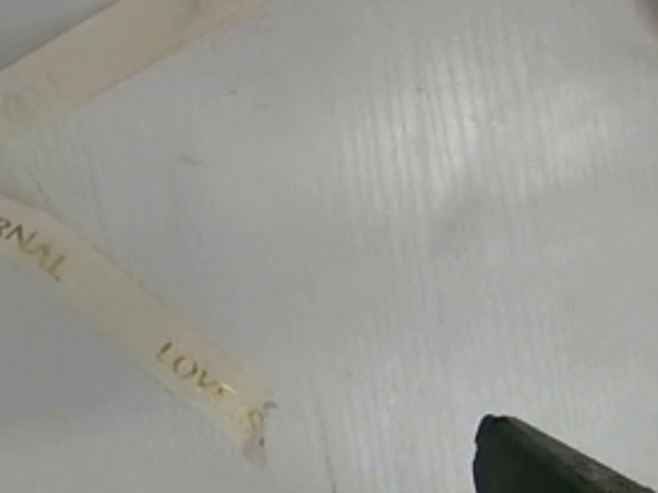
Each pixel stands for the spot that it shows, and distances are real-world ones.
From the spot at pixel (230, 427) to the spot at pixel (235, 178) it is 10 centimeters.
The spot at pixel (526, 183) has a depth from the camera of 40 centimeters.
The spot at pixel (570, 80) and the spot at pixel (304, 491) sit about 19 centimeters from each other.
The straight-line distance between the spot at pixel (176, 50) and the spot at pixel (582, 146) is 16 centimeters.
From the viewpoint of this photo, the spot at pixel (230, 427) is 39 centimeters away.
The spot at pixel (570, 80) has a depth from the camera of 40 centimeters.
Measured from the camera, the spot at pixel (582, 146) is 40 centimeters away.
